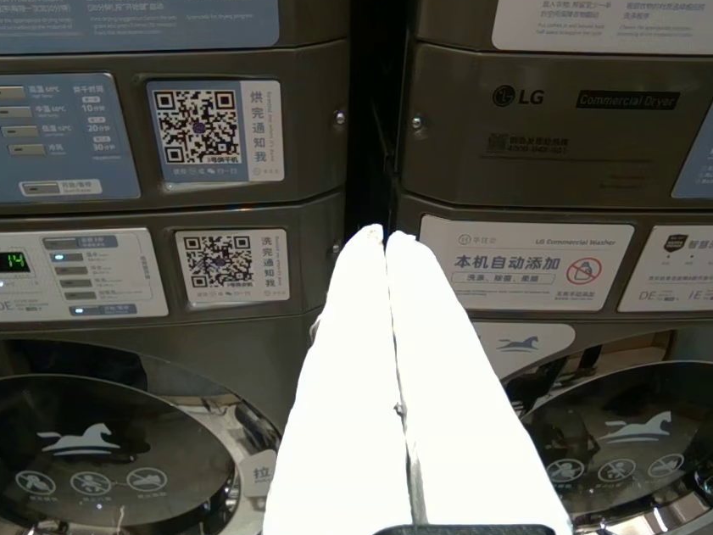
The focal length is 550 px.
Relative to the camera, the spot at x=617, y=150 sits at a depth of 18 inches.
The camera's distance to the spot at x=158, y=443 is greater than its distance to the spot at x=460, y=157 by 9 inches.
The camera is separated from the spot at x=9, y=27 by 14 inches.
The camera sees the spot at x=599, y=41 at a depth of 16 inches.
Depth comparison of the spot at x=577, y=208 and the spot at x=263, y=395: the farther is the spot at x=263, y=395.
